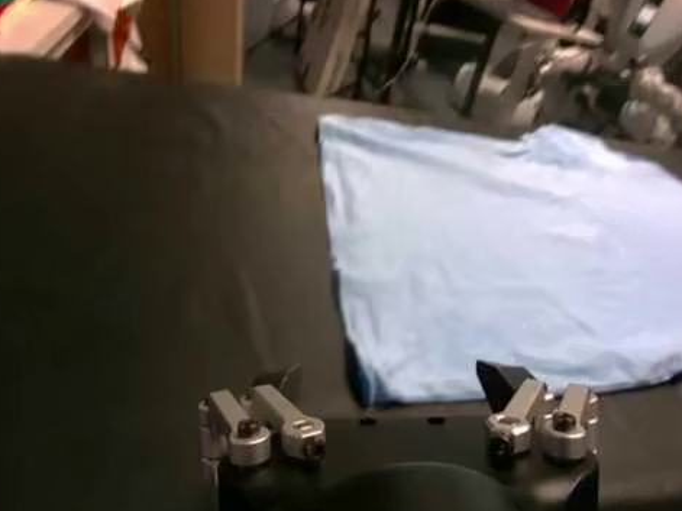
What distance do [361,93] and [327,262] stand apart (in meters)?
2.22

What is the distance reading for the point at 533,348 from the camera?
1.169 ft

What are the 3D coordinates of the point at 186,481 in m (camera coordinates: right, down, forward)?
(-0.079, 0.116, 0.247)

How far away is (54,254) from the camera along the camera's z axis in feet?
1.16

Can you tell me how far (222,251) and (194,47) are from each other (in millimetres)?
1596

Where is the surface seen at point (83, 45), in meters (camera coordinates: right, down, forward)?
(-0.547, -0.447, 1.049)

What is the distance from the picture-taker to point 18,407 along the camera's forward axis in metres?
0.26

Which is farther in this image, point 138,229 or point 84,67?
point 84,67

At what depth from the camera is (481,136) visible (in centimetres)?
66.6

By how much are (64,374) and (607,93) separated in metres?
2.26

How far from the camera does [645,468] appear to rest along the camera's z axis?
0.29 meters

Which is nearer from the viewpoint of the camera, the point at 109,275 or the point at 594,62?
the point at 109,275

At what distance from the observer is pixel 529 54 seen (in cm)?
172.7

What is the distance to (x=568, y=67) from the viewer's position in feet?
6.59

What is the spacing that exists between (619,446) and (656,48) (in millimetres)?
1979

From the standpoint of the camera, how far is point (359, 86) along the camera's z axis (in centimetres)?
237.0

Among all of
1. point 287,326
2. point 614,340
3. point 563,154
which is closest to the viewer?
point 287,326

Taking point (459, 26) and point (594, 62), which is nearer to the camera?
point (594, 62)

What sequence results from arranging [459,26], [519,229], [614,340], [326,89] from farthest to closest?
1. [459,26]
2. [326,89]
3. [519,229]
4. [614,340]

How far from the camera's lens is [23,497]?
231 millimetres

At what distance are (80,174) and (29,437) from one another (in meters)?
0.26

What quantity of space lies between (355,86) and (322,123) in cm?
192.3

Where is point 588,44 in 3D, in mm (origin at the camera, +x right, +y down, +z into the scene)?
(870, -741, 1610)
